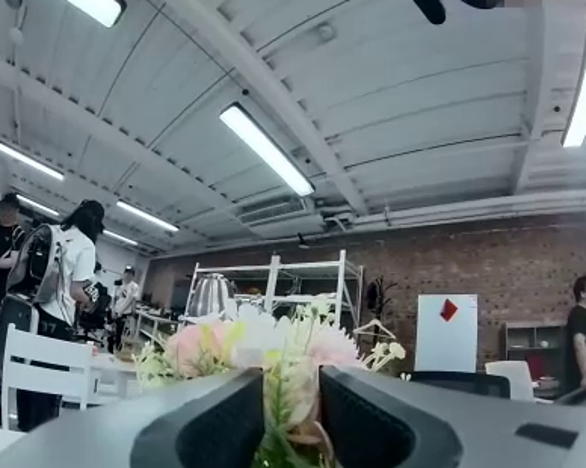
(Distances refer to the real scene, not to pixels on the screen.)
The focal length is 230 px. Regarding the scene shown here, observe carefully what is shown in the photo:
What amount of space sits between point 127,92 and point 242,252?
3.18m

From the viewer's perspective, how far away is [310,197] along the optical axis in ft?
10.36

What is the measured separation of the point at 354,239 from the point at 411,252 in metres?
0.82

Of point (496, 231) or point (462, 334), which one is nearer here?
point (462, 334)

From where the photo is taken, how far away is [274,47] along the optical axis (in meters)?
1.42

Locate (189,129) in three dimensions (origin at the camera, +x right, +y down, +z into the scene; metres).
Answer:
(-1.117, -1.162, 2.273)

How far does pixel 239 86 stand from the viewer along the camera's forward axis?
1772 mm

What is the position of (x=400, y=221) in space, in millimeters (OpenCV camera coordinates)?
(1336, -174, 2684)

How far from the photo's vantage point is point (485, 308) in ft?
6.43

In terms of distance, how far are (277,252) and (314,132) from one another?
226.6 cm

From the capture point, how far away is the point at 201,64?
158.5 cm

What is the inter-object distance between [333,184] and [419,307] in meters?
1.75

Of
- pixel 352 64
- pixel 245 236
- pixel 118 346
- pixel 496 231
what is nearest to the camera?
pixel 352 64

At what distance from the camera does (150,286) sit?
4.67 m

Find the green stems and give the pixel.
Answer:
(292, 467)

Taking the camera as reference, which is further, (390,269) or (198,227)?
(198,227)

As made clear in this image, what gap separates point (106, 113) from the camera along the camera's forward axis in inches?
80.05

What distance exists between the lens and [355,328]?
259.6 cm
